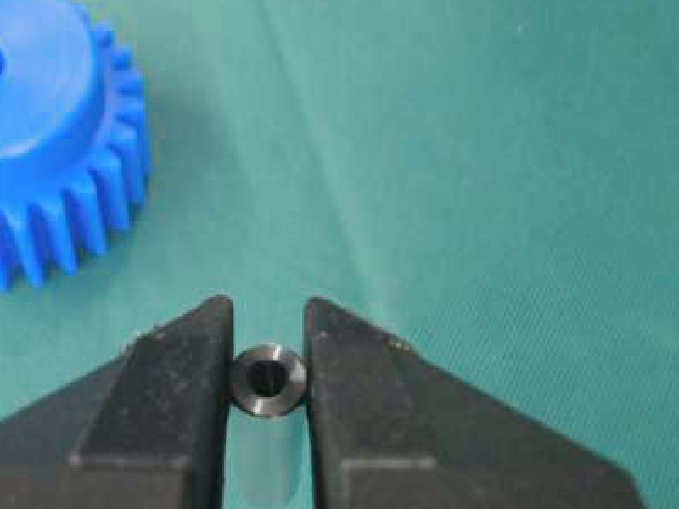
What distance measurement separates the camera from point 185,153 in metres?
0.312

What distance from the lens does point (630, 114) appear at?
33.1 cm

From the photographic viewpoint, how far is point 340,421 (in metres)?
0.112

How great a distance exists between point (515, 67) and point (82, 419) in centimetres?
25.6

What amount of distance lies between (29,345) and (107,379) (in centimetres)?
17.2

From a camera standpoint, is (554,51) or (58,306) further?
(554,51)

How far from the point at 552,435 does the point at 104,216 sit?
20.4cm

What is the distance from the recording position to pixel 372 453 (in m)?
0.101

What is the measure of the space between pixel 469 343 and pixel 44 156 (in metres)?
0.117

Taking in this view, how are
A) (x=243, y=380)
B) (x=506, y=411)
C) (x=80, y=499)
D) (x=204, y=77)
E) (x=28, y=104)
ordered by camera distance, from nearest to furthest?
(x=80, y=499), (x=506, y=411), (x=243, y=380), (x=28, y=104), (x=204, y=77)

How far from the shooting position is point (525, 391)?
28.2cm

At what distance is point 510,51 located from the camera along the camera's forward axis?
33.9 centimetres

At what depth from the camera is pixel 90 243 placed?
28.6cm

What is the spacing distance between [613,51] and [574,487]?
0.270m

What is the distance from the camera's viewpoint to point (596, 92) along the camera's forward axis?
0.334m

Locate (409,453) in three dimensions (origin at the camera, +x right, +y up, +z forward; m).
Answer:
(0.006, -0.018, 0.100)

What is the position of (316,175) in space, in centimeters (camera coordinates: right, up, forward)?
(-0.6, 2.2, 31.1)

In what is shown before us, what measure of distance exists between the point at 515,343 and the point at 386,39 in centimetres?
10.6

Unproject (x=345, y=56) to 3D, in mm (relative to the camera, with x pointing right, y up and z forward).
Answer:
(2, 59, 334)

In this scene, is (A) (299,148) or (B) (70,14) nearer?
(B) (70,14)

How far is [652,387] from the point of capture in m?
0.285

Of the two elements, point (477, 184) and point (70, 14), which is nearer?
point (70, 14)

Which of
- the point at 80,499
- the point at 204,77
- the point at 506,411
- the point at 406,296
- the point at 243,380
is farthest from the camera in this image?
the point at 204,77
